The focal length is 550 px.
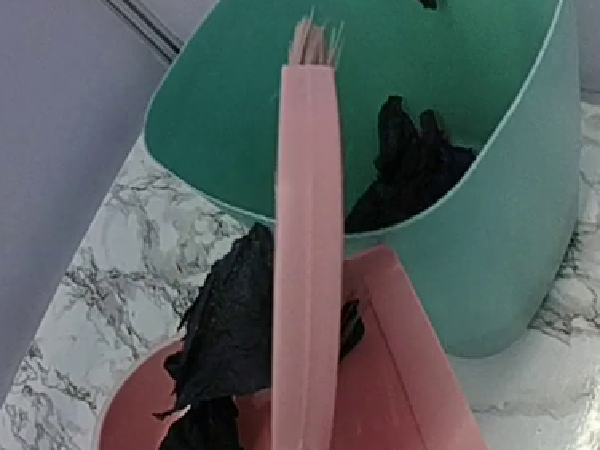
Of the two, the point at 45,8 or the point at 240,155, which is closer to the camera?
the point at 240,155

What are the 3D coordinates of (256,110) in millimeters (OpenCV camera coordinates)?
(-30, -78, 369)

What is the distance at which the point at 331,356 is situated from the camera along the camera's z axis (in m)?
0.080

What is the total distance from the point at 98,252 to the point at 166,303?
16.6 centimetres

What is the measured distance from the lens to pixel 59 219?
2.501ft

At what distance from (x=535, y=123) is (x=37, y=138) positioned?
26.94 inches

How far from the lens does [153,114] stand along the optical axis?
0.307 m

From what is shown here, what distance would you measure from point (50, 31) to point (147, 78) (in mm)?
188

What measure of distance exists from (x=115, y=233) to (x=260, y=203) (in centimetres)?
39.2

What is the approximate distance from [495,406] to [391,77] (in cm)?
27.0

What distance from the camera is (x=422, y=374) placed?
5.99 inches

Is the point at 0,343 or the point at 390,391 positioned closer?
the point at 390,391

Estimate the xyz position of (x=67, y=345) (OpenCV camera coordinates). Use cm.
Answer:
(-29.8, 15.4, 65.3)

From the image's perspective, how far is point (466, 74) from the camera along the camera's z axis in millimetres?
389

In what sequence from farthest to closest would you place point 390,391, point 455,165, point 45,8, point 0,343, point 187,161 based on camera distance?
point 0,343 → point 45,8 → point 455,165 → point 187,161 → point 390,391

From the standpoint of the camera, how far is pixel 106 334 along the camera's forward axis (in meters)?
0.626

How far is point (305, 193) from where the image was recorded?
0.082 m

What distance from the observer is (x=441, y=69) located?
40.3 cm

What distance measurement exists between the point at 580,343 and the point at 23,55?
73.0 cm

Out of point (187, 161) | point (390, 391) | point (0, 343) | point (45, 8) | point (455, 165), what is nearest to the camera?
point (390, 391)

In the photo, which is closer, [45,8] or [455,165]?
[455,165]

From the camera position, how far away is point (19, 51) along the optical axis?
655mm

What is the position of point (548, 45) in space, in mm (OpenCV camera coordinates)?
(101, -73, 200)
